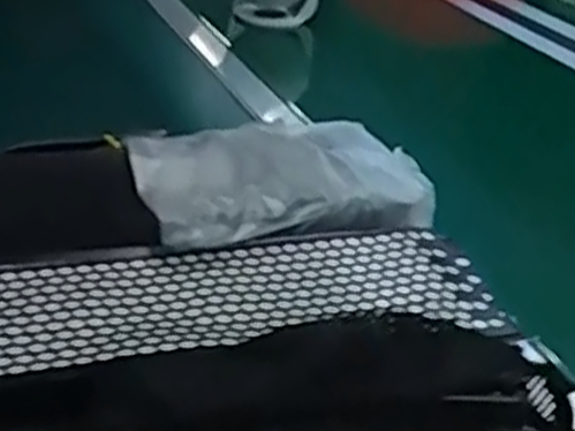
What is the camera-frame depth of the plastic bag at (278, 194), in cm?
68.1
